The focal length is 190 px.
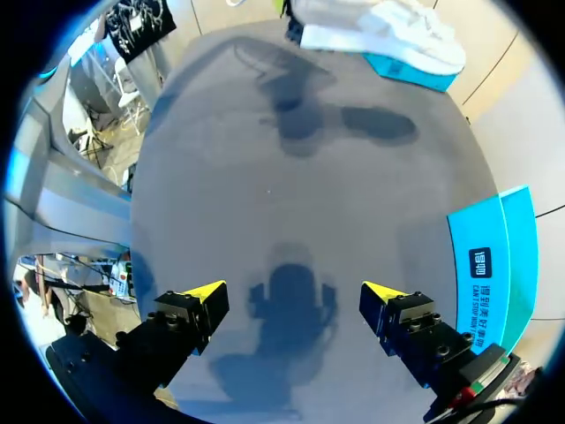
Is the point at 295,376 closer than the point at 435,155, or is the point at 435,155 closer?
the point at 295,376

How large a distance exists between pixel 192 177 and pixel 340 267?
0.29 metres

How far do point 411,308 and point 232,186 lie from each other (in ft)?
0.95

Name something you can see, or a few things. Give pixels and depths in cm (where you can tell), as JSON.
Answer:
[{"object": "table", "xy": [299, 177], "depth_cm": 29.5}, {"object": "shoe", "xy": [387, 32]}]

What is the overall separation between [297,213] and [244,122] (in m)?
0.21

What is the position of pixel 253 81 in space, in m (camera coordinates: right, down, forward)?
(-0.098, -0.323, 0.349)

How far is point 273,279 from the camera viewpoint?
26.1 centimetres

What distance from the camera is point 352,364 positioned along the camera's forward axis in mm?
229

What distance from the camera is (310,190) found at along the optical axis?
29.1 centimetres

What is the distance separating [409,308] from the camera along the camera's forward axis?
0.224ft

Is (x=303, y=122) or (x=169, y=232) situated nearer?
(x=169, y=232)

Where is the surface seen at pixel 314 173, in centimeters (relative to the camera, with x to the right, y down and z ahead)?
(3.2, -7.1, 29.7)

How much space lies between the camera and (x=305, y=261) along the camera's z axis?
268mm

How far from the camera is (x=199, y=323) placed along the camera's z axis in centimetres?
6.7

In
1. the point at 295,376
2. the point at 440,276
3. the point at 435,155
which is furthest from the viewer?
the point at 435,155

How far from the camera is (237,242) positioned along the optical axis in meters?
0.27

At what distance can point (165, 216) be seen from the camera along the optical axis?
0.909 feet

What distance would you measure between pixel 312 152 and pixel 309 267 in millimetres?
190
